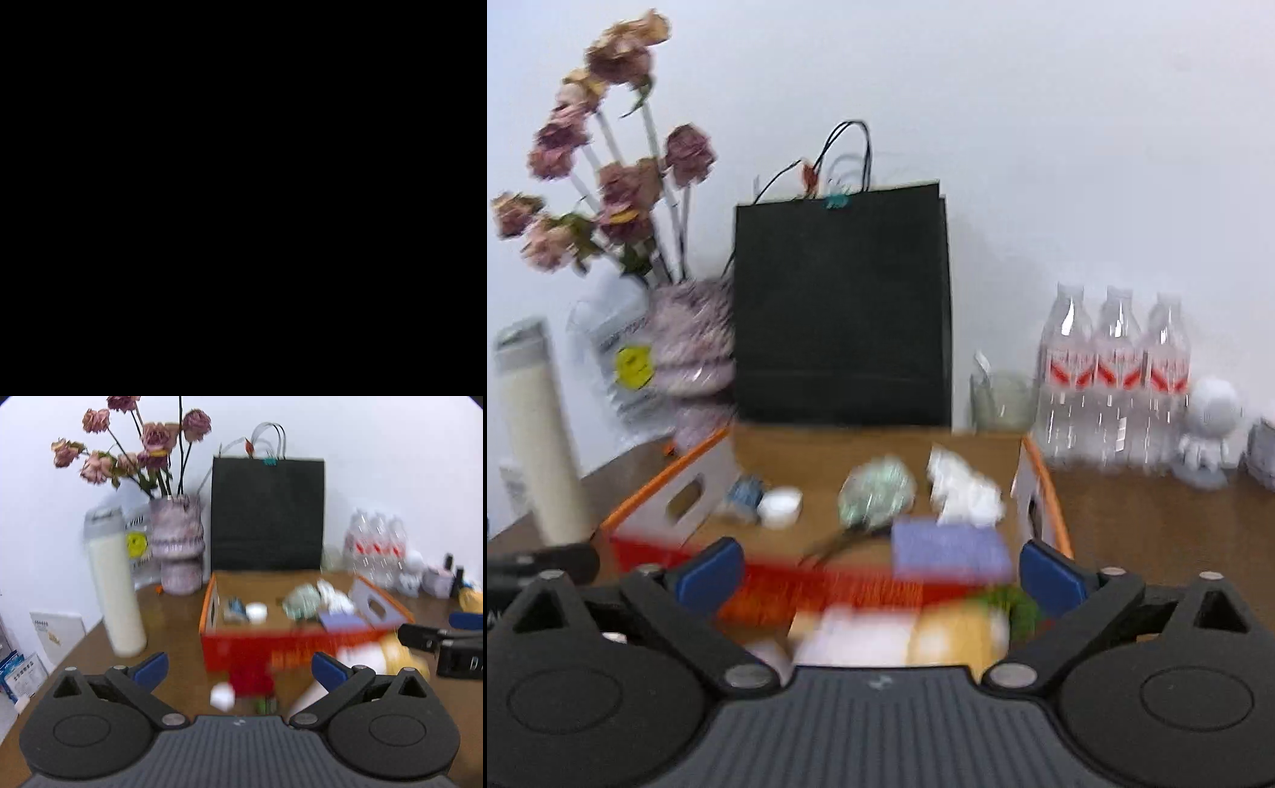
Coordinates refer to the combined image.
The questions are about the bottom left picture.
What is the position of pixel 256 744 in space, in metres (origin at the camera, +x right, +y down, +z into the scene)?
(0.004, 0.037, 0.049)

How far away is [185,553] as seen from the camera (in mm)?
499

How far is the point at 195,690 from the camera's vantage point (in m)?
0.270

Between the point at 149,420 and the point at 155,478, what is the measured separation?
23.8 cm

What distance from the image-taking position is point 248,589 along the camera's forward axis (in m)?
0.487

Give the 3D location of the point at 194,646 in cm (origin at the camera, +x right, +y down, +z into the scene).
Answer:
(-7.7, 7.8, 36.1)

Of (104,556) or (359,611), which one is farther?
(359,611)

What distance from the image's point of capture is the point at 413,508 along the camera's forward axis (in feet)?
1.664

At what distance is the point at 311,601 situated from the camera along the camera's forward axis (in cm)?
43.5

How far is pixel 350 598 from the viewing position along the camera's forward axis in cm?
49.6

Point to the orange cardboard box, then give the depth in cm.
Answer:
(272, 646), 28.1 cm

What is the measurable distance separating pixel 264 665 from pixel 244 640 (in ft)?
0.161

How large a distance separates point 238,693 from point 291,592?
296 mm

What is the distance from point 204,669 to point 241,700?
8.1 centimetres

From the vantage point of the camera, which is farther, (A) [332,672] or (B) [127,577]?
(B) [127,577]

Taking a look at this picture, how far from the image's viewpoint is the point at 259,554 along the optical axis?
497 millimetres

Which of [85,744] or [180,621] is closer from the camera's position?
[85,744]

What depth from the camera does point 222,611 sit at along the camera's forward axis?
44.1 cm

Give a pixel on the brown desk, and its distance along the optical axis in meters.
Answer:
(169, 637), 0.381 meters
